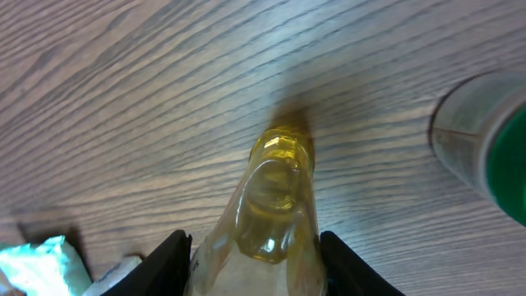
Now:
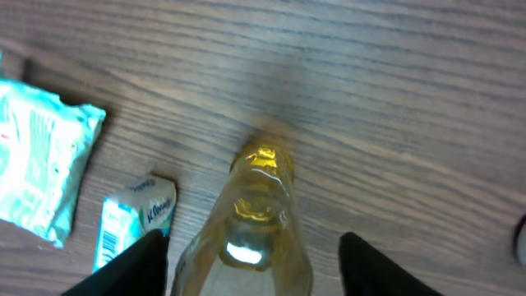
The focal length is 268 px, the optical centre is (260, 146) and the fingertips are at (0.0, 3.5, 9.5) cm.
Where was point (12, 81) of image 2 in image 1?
[5, 249]
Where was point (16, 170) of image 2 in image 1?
out of view
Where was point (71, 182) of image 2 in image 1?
[76, 289]
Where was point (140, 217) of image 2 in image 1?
out of view
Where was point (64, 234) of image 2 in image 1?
out of view
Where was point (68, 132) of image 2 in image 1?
[48, 263]
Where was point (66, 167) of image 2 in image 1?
[63, 284]
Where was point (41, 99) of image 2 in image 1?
[23, 251]
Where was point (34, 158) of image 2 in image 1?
[48, 286]
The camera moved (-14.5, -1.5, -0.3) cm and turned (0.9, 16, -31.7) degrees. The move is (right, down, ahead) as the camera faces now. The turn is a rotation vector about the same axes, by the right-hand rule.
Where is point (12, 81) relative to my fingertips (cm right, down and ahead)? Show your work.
Same point in image 1: (5, 249)
Lens distortion: small
Corrected for the turn = (5, 249) rotated by (-0.9, -16, 31.7) degrees = (-226, 56)
Disparity in x = -226 - 12 = -238 px
Pixels from centre = -226 - 260 = -486 px
Depth = (focal length * move right - pixels from centre * move ahead) / disparity = (268 * (-14.5) - (-486) * (-0.3)) / (-238) = (-3886 - 145.8) / (-238) = -4031.8 / (-238) = 16.9 cm
Right of the camera ≈ -15.9 cm
Down from the camera ≈ -4.2 cm
Offset = (right, down, depth) - fingertips = (-15.9, -4.2, 16.9) - (0.0, 3.5, 9.5) = (-15.9, -7.7, 7.4) cm
Between the fingers? no
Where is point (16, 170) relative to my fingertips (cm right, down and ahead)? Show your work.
Same point in image 1: out of view, so can't triangulate
Depth by eye ≈ 18.5 cm
Right of the camera ≈ -17.2 cm
Down from the camera ≈ 1.7 cm
Offset = (right, down, depth) - fingertips = (-17.2, 1.7, 18.5) - (0.0, 3.5, 9.5) = (-17.2, -1.8, 9.0) cm
Between the fingers? no
